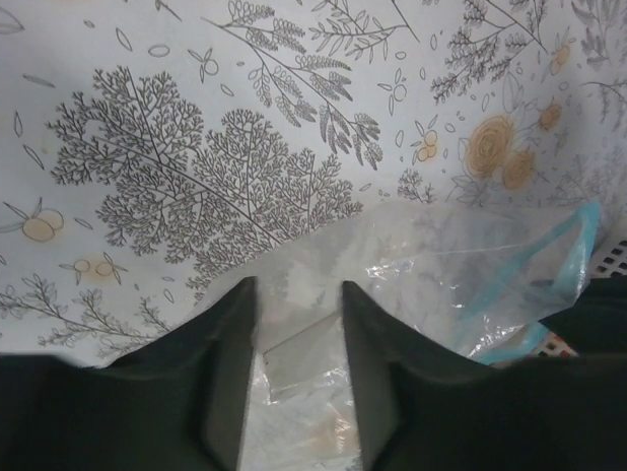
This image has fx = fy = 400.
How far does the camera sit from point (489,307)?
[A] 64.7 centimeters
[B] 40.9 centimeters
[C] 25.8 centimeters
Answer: [C] 25.8 centimeters
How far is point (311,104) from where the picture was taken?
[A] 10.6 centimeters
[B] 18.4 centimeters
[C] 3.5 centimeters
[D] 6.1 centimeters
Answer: [B] 18.4 centimeters
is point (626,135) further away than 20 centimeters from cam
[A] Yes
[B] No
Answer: [A] Yes
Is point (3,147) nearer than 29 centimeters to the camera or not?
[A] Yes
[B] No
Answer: [A] Yes
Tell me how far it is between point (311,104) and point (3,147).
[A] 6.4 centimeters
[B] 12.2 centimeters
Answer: [B] 12.2 centimeters
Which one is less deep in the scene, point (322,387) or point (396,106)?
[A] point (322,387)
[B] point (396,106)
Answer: [B] point (396,106)
